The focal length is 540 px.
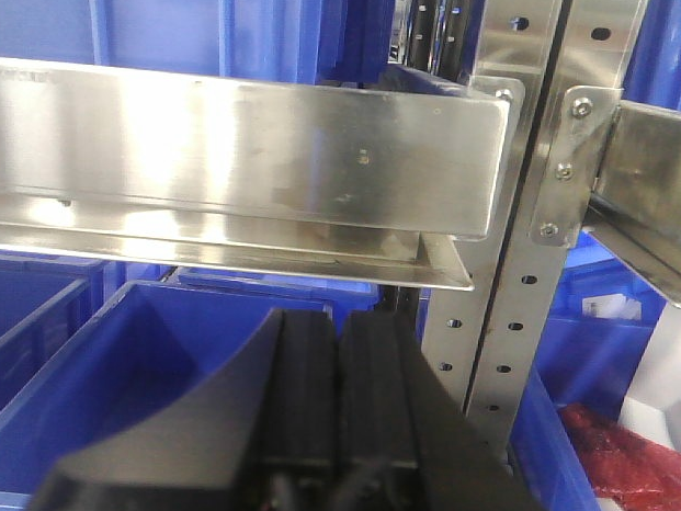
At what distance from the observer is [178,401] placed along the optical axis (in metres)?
0.081

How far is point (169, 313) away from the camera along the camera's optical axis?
969 millimetres

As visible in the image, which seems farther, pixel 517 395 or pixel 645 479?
pixel 645 479

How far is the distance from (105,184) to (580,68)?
0.312m

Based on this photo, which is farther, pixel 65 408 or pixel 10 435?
pixel 65 408

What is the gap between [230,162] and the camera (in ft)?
0.858

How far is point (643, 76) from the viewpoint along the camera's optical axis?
48.7 centimetres

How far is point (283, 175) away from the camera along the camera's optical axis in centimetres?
26.5

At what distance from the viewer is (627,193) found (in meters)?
0.357

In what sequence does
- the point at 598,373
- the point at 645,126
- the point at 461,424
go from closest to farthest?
the point at 461,424 < the point at 645,126 < the point at 598,373

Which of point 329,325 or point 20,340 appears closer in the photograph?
point 329,325

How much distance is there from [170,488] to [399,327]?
61mm

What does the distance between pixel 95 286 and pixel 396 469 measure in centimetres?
102.7

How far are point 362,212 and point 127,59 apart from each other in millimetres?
141

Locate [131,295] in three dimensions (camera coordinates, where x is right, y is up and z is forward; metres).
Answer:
(-0.362, -0.069, 0.934)

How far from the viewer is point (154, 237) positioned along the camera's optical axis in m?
0.298

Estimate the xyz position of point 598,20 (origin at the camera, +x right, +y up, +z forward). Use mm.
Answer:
(169, 154, 356)

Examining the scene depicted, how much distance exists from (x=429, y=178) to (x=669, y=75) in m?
0.355

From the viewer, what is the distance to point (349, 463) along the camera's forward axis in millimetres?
77

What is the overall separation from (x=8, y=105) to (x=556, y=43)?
32.9 cm

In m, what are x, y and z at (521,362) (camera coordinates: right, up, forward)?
(0.164, -0.097, 0.502)

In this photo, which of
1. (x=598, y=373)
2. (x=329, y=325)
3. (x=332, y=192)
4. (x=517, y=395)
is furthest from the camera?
(x=598, y=373)

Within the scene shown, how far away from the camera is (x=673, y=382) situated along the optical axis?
912mm
